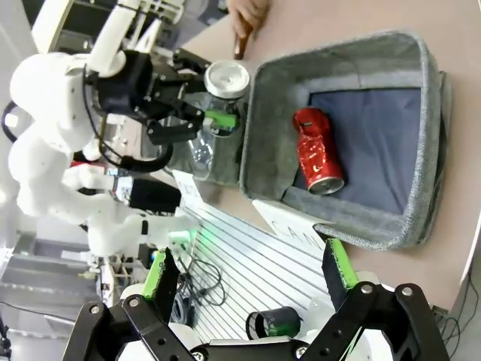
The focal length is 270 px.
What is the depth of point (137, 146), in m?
1.971
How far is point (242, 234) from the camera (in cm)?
80.4
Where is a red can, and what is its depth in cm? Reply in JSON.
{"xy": [321, 168], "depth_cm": 36.1}
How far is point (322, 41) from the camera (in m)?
0.440
